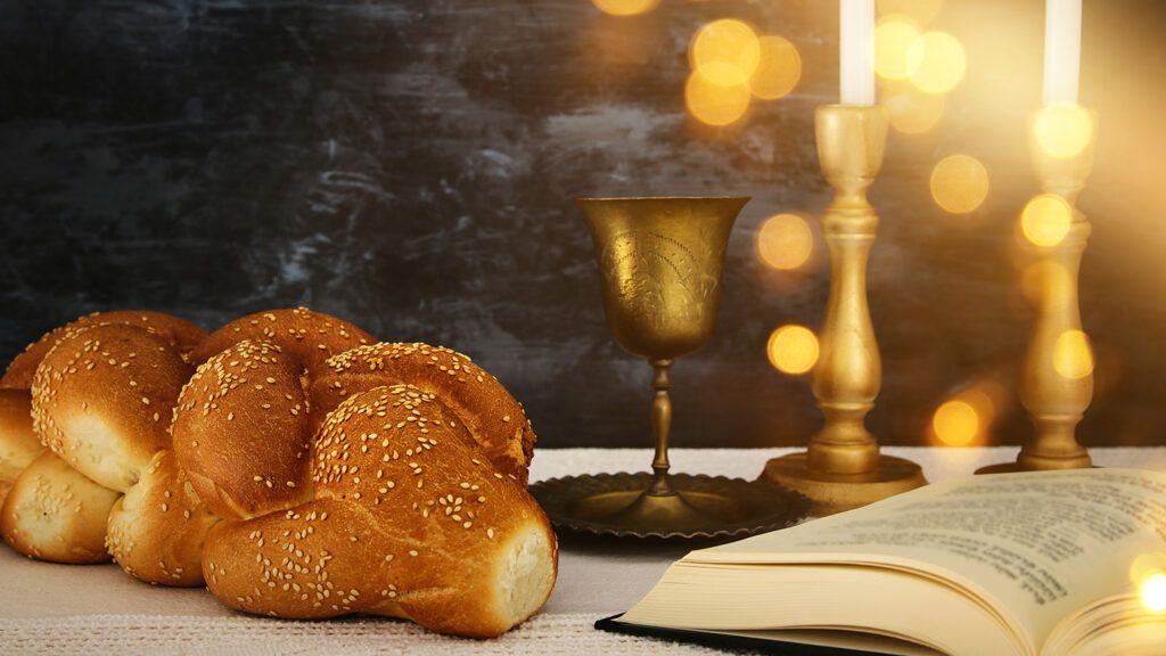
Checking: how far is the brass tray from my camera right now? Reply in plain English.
The brass tray lies at roughly 876 millimetres from the camera.
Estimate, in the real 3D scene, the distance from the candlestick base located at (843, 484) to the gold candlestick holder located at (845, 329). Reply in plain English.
Taking depth into account, the candlestick base located at (843, 484) and the gold candlestick holder located at (845, 329) are 80 millimetres apart.
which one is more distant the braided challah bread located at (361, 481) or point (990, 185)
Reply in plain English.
Of the braided challah bread located at (361, 481) and point (990, 185), the one with the larger depth is point (990, 185).
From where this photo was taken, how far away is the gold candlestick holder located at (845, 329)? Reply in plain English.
The gold candlestick holder located at (845, 329) lies at roughly 902 millimetres from the camera.
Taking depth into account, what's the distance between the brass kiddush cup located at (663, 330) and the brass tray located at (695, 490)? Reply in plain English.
The actual distance between the brass kiddush cup located at (663, 330) and the brass tray located at (695, 490) is close to 102 millimetres.
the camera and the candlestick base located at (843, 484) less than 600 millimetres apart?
No
